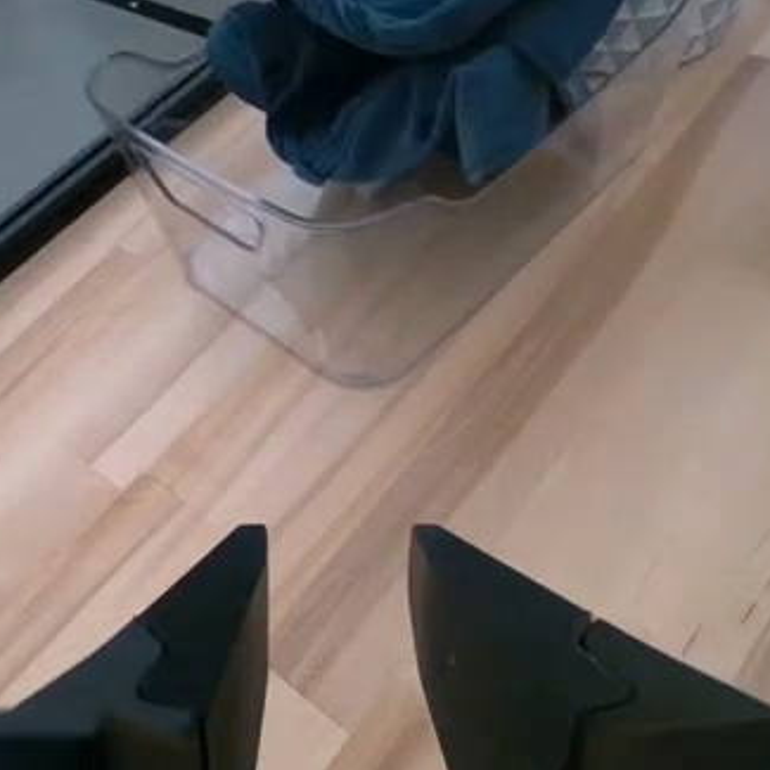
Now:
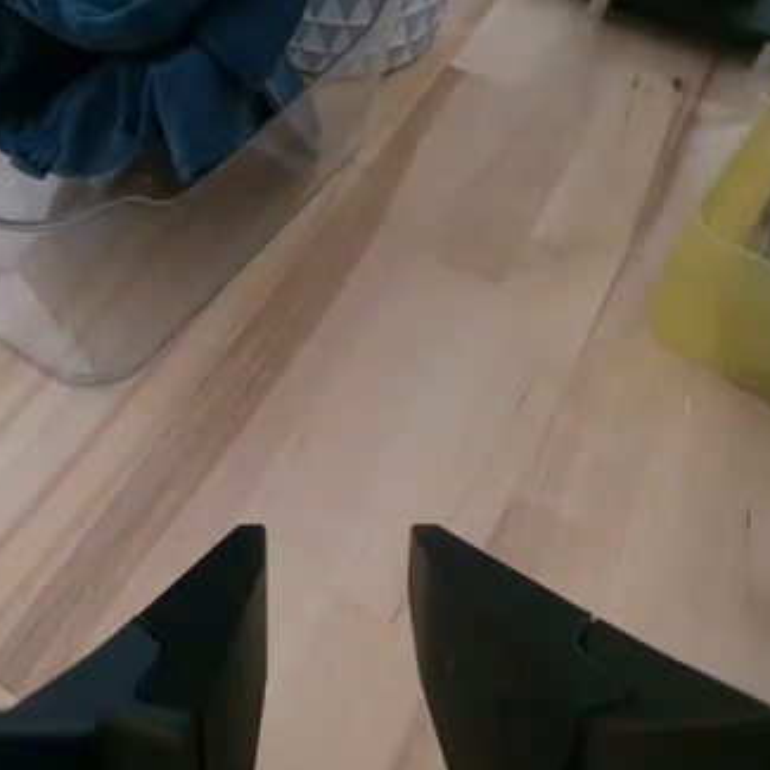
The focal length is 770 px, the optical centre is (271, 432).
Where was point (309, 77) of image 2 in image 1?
[599, 75]
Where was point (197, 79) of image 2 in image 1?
[502, 78]
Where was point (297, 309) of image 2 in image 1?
[574, 315]
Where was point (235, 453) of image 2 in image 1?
[507, 461]
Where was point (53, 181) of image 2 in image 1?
[333, 187]
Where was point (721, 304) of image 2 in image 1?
out of view
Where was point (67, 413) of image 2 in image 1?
[336, 412]
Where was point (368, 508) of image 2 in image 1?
[655, 528]
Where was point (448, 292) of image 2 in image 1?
[751, 300]
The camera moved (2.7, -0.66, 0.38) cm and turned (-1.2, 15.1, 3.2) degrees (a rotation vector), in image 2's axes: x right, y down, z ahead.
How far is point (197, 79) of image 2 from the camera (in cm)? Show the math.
Same point in image 1: (502, 78)
Lens distortion: small
Without the rotation = (502, 78) rotated by (1.2, -15.1, -3.2) degrees = (274, 66)
Parallax in x = 274 - 197 = 77 px
Pixels from centre = 274 - 271 = 3 px
Depth = (focal length * move right - pixels from centre * move ahead) / parallax = (770 * 2.7 - 3 * 0.38) / 77 = (2079 - 1.14) / 77 = 2077.86 / 77 = 27.0 cm
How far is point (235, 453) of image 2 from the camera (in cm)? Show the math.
Same point in image 1: (507, 461)
Lens distortion: small
Without the rotation = (507, 461) rotated by (1.2, -15.1, -3.2) degrees = (298, 437)
Parallax in x = 298 - 235 = 63 px
Pixels from centre = 298 - 271 = 27 px
Depth = (focal length * move right - pixels from centre * move ahead) / parallax = (770 * 2.7 - 27 * 0.38) / 63 = (2079 - 10.26) / 63 = 2068.74 / 63 = 32.8 cm
